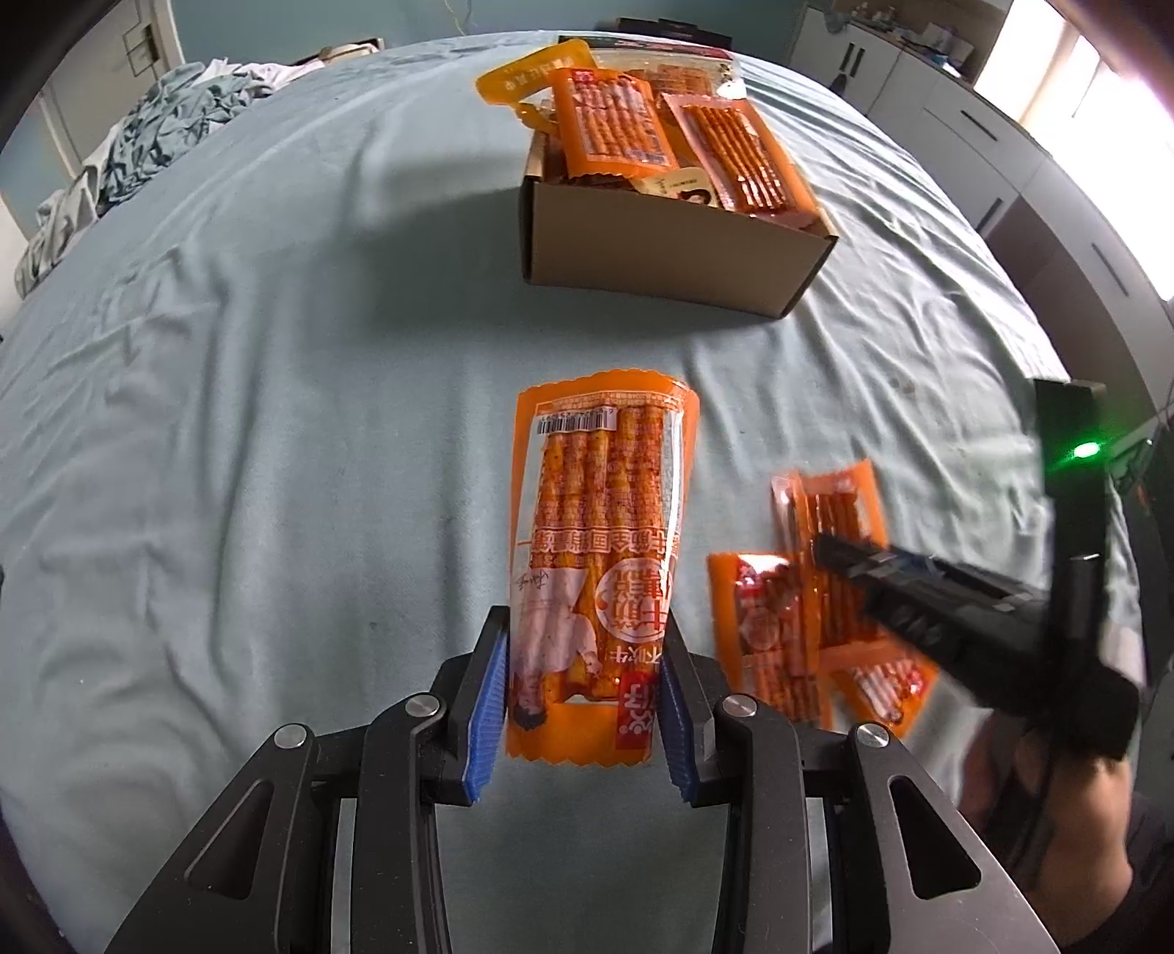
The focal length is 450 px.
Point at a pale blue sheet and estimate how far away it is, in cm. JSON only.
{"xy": [258, 392], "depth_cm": 20.9}
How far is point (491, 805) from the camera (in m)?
0.156
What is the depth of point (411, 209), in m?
0.269
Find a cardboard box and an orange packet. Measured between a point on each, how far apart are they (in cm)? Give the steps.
Cardboard box: at (613, 240), depth ≈ 21.6 cm
Orange packet: at (601, 445), depth ≈ 11.3 cm
Gap in the image plane ≈ 12.8 cm
Depth gap = 21.6 − 11.3 = 10.3 cm
Distance = √(gap in the image plane² + depth gap²) = √(12.8² + 10.3²) = 16.4 cm
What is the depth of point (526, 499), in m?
0.116
